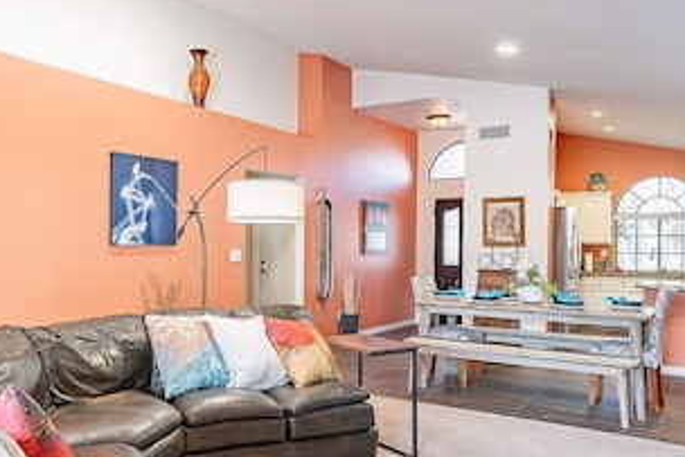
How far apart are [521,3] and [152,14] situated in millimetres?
3022

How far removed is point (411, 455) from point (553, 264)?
437 centimetres

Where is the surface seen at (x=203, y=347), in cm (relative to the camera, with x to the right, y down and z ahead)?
(-78, 66, 349)

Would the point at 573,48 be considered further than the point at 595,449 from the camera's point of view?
Yes

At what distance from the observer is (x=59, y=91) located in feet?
14.9

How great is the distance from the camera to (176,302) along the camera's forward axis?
5651mm

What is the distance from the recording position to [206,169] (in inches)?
235

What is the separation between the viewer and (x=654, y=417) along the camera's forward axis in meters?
5.23

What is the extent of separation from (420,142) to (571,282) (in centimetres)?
362

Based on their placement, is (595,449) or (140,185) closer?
(595,449)

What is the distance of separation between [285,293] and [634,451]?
4109 millimetres

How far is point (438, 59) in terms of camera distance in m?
6.92

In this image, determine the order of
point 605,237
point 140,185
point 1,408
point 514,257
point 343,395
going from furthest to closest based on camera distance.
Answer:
point 605,237 → point 514,257 → point 140,185 → point 343,395 → point 1,408

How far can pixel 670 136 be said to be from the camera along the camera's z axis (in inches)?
358

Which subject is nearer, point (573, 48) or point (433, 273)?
point (573, 48)

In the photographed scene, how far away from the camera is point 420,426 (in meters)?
4.66

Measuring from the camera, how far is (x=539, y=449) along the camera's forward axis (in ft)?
14.1

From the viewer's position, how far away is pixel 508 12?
4.88m

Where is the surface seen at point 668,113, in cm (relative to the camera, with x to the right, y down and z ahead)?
(335, -121, 748)

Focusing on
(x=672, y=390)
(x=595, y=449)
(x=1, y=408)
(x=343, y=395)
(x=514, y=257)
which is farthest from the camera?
(x=514, y=257)

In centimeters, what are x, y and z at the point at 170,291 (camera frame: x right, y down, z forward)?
(-156, 56, 557)

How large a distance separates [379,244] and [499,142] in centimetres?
230

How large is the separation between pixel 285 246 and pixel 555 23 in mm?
3845
